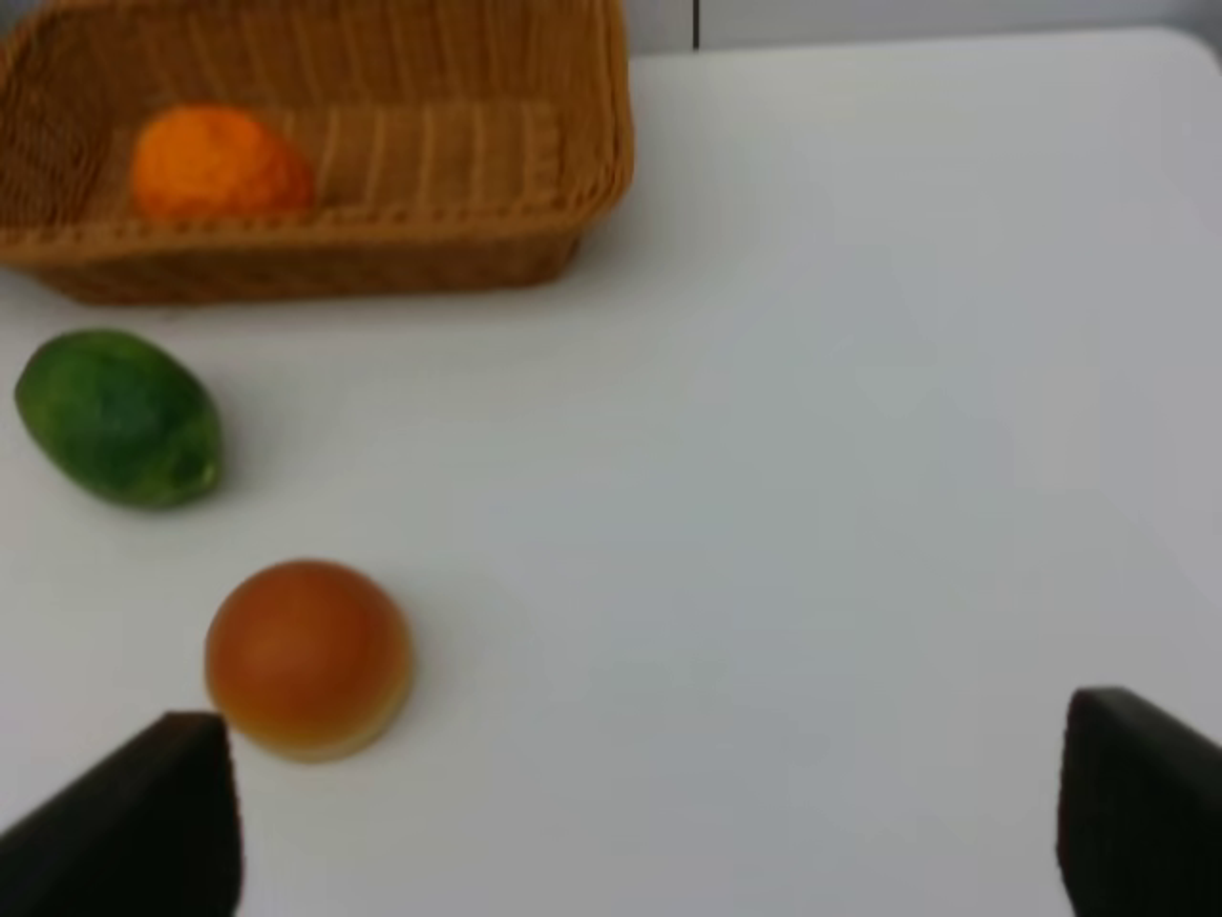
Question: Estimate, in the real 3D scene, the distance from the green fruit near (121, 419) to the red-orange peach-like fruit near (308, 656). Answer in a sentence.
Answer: The 3D distance between the green fruit near (121, 419) and the red-orange peach-like fruit near (308, 656) comes to 127 mm.

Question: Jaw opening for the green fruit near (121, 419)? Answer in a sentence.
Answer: The span of the green fruit near (121, 419) from edge to edge is 57 mm.

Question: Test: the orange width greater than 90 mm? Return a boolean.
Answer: False

